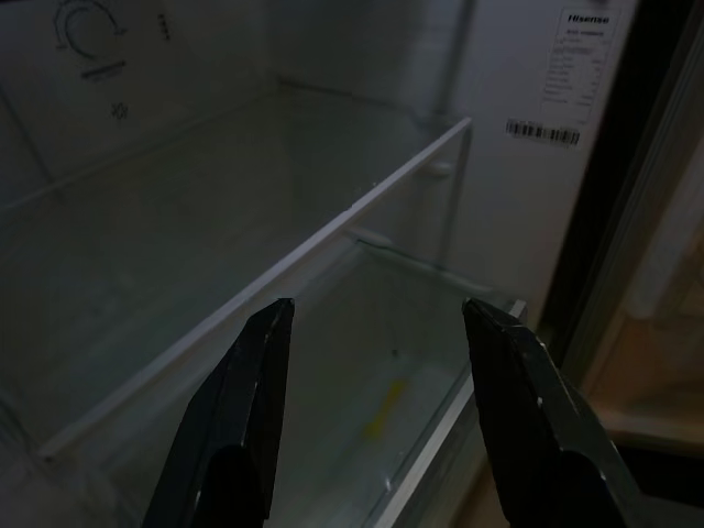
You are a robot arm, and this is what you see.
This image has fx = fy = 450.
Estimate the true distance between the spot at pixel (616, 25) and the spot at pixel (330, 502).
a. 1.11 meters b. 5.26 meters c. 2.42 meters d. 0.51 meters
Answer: d
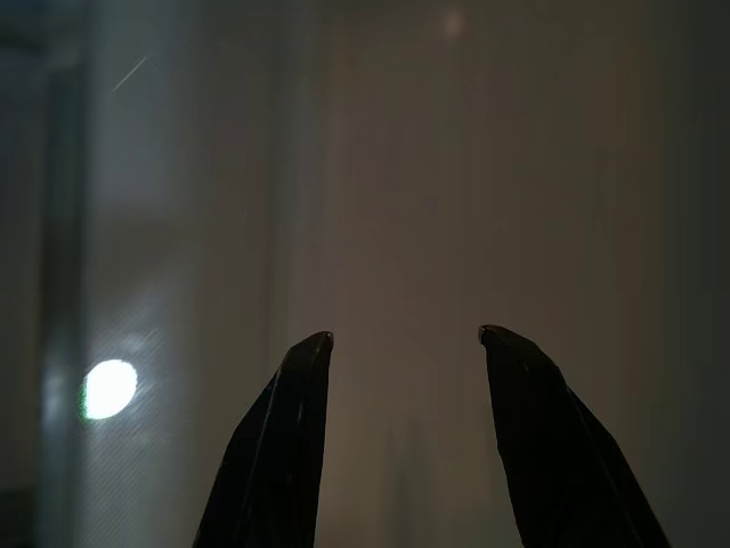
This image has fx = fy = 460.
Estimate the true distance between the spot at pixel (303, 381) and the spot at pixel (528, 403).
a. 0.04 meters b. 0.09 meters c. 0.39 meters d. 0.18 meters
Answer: a
